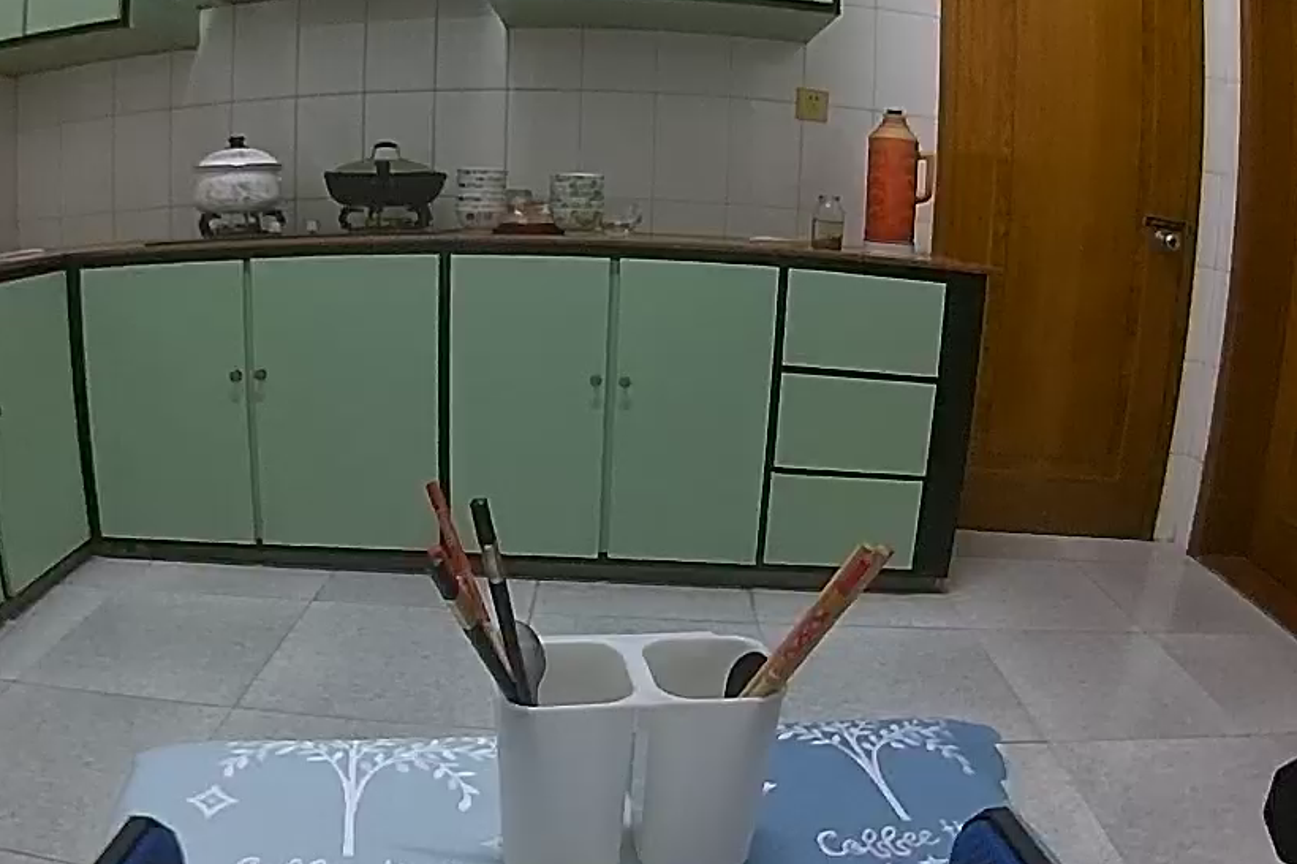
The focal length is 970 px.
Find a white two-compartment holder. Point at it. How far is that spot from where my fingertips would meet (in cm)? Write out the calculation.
Where the fingertips would meet: pixel (563, 797), depth ≈ 13.1 cm
White two-compartment holder: pixel (631, 720), depth ≈ 48.3 cm
Forward = object depth − fingertip depth = 48.3 − 13.1 = 35.2 cm
Right of the fingertips ≈ 3.4 cm
Down from the fingertips ≈ 5.4 cm
Straight-line distance = √(forward² + right² + down²) = √(35.2² + 3.4² + 5.4²) = 35.8 cm
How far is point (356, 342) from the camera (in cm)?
212.2
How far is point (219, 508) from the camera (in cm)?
228.6
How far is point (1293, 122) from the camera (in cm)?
208.0
